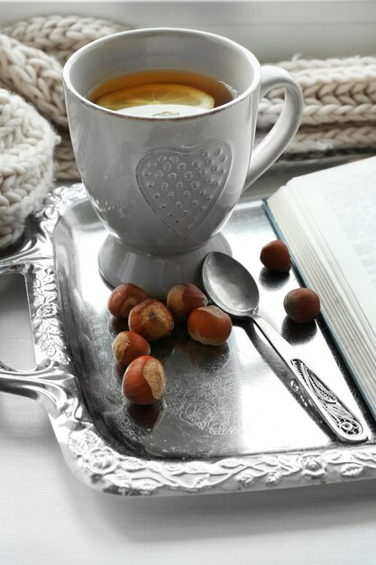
Operator: need width of the white ceramic cup
A: 1 cm
B: 9 cm
C: 5 cm
D: 2 cm
Robot: B
Operator: Can u tell how long the cup base is
A: 6 cm
B: 3 cm
Robot: A
Operator: Is the hazelnut at (144, 380) more than 4.2 cm in width?
A: Yes
B: No
Robot: B
